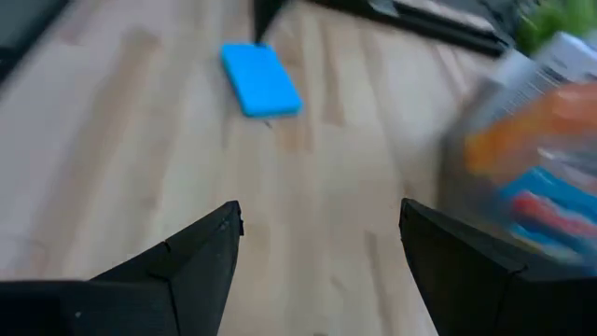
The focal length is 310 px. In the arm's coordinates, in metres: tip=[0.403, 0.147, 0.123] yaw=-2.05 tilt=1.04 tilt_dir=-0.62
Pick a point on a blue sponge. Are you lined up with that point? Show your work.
Blue sponge: pixel (259, 79)
Going straight down, the gripper lands at: (266, 313)
Gap right in the image ≈ -0.028 m
Gap up in the image ≈ 0.228 m
Image right, in the arm's axes = (cos(yaw), sin(yaw)) = (cos(-2.05), sin(-2.05)) = (-0.461, -0.887)
Image up, in the arm's axes = (-sin(yaw), cos(yaw)) = (0.887, -0.461)
Move = gap right × image right + gap up × image up = -0.028 × (-0.461, -0.887) + 0.228 × (0.887, -0.461) = (0.215, -0.080) m
Goal = tip + move = (0.403, 0.147) + (0.215, -0.080) = (0.618, 0.067) m
Distance to move = √(0.215² + (-0.080)²) = 0.229 m
Lined up (within 0.02 m)? 0.229 ≥ 0.02, so no
